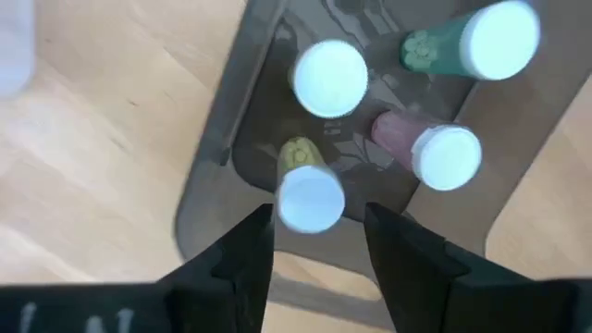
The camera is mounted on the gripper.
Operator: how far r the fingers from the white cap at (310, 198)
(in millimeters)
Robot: 9 millimeters
